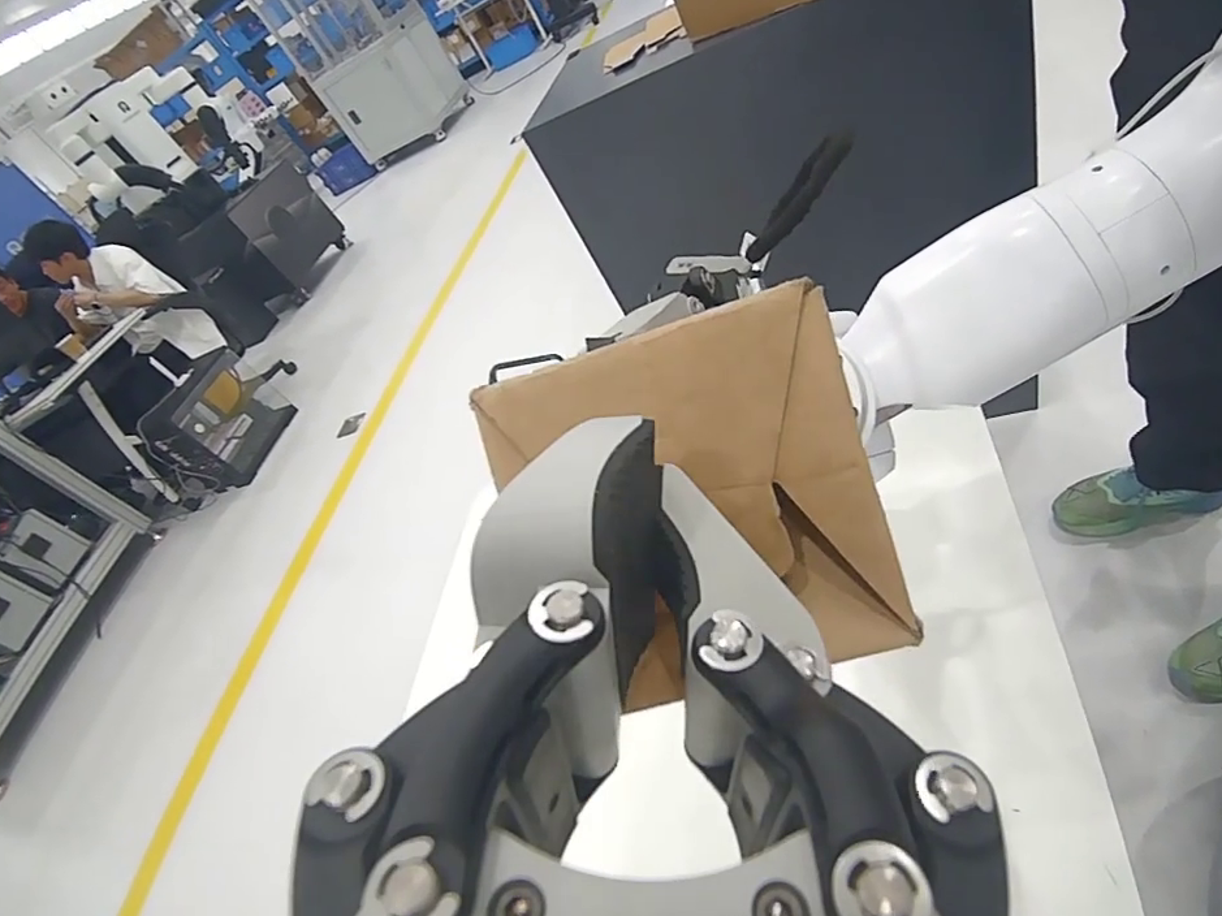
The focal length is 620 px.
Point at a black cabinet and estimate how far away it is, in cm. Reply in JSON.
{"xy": [858, 68], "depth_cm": 83.9}
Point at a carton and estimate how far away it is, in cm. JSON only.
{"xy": [741, 393], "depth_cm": 13.3}
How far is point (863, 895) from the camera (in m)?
0.057
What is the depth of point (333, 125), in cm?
529.8
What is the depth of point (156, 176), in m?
3.368
